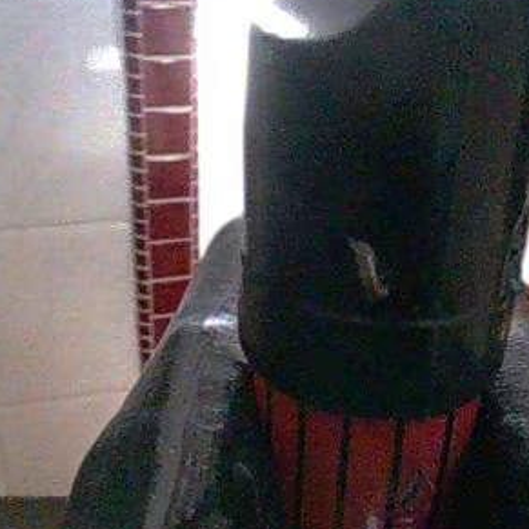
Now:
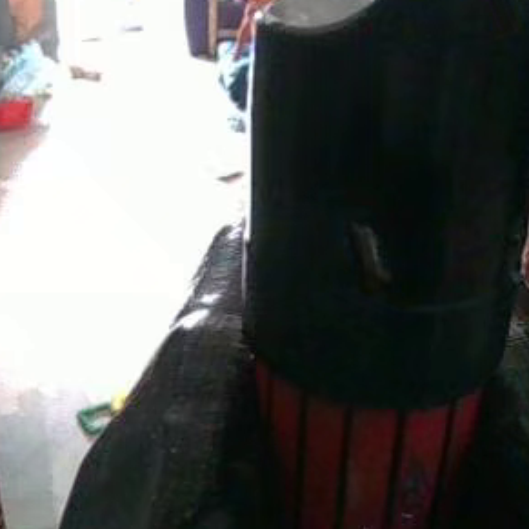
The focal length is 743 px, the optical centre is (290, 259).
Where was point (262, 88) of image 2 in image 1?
on the gripper
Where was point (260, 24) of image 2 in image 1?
on the gripper
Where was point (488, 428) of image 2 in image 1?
on the gripper
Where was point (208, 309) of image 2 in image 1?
on the gripper
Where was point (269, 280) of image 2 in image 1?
on the gripper
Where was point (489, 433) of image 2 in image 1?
on the gripper
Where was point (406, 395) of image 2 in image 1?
on the gripper
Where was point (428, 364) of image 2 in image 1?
on the gripper
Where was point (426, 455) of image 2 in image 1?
on the gripper
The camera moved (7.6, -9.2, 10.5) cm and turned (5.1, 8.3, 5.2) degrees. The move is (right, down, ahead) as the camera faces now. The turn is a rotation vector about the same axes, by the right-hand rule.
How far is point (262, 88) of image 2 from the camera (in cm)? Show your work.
Match in image 1: it moves with the camera, so can't triangulate
Depth by eye ≈ 5.9 cm
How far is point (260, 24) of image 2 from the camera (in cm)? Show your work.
Match in image 1: it moves with the camera, so can't triangulate
Depth by eye ≈ 6.0 cm
